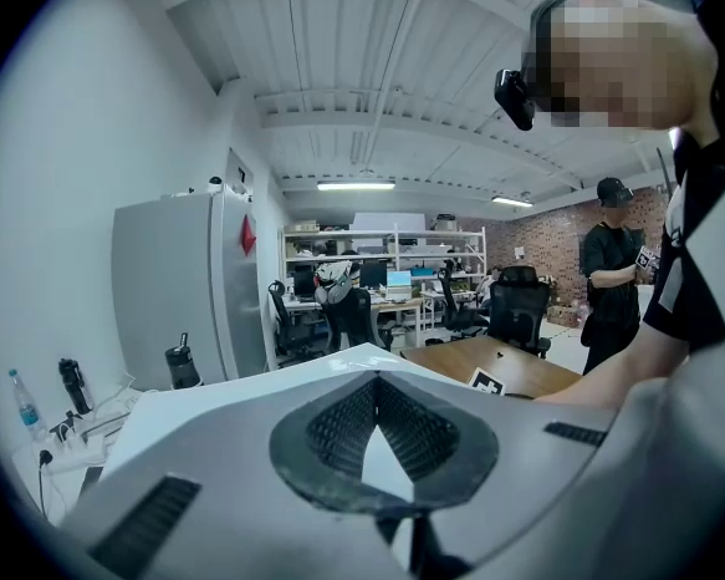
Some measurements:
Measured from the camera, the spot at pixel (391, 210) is 11.6 feet away.
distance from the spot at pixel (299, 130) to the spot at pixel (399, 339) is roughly 9.9 feet
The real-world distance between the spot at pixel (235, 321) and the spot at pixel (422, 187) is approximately 12.3 feet.
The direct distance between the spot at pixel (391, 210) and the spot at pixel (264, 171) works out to 8.2 feet.
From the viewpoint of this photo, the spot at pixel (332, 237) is 10.6 feet away.
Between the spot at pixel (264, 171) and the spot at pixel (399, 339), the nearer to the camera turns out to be the spot at pixel (264, 171).
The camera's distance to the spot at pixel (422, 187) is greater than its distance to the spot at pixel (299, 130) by 5.5 feet.
